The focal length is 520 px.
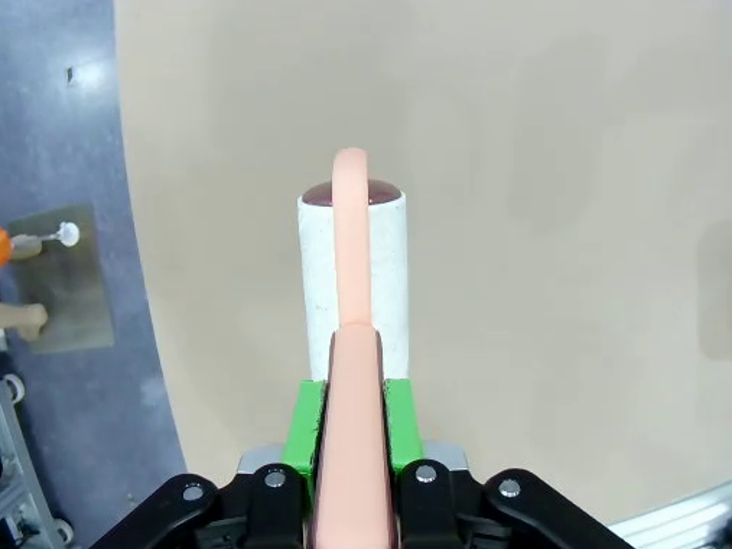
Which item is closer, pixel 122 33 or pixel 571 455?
pixel 122 33

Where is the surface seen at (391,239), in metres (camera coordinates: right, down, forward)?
(0.009, -0.013, 0.186)

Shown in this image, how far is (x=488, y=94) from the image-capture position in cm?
38.5

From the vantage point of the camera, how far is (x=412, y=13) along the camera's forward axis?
375 millimetres

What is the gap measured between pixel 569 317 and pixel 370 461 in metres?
0.337

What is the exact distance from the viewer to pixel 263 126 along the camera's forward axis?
1.254 feet

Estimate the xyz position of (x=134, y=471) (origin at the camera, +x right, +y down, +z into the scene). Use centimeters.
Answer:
(-61.7, 53.3, 124.9)

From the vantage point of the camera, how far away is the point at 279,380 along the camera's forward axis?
40.5 cm

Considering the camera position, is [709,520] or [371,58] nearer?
[371,58]

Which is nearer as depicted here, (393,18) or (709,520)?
(393,18)

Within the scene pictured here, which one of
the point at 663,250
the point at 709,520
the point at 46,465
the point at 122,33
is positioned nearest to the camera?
the point at 122,33

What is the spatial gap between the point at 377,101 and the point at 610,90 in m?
0.196

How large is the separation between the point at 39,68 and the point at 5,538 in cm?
131.9

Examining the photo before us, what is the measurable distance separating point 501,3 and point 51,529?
5.229 feet

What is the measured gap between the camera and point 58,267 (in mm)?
1180

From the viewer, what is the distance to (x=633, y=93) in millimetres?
387

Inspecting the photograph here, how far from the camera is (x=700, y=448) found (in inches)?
16.73

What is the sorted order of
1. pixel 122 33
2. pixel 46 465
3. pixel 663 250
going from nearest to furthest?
pixel 122 33
pixel 663 250
pixel 46 465

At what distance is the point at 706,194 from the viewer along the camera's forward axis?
39.8 centimetres

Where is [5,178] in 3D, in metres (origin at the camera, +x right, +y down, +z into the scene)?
(-0.959, -0.256, 1.150)

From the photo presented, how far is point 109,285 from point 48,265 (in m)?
0.189

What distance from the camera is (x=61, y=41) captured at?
1114 millimetres

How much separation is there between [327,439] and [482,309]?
301 mm
